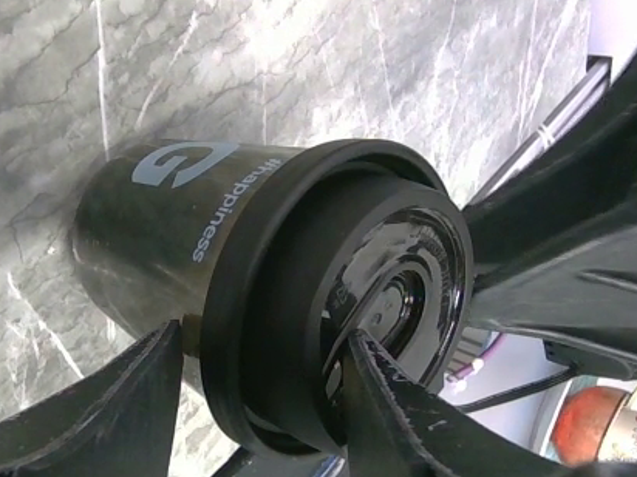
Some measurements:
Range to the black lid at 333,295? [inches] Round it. It's about 5 inches away.
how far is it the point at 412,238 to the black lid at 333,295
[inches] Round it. Roughly 1 inch in a straight line.
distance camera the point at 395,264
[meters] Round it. The depth is 0.15 meters.
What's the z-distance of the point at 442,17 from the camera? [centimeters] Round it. Close to 35 centimeters.
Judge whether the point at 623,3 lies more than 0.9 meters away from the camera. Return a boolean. false
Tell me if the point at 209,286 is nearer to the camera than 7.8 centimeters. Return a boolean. false
